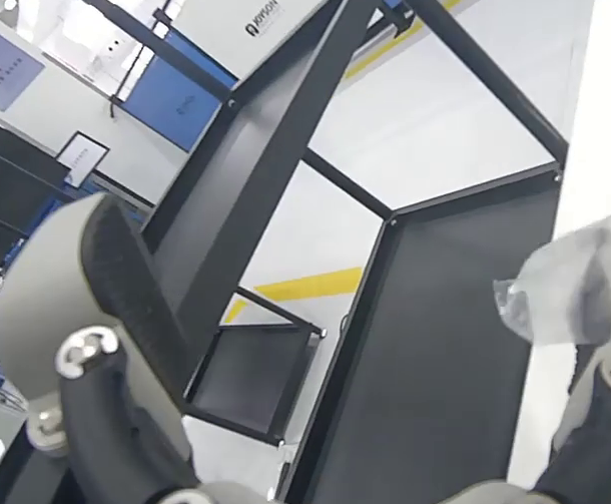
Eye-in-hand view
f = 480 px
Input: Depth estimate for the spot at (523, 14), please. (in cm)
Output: 160.0 centimeters
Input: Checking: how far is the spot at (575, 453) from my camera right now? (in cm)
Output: 7.1 centimeters
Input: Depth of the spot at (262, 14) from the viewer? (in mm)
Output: 2724 millimeters
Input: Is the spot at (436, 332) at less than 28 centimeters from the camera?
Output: No
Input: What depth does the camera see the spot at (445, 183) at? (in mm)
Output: 1476 millimeters
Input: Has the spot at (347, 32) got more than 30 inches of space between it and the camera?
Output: No
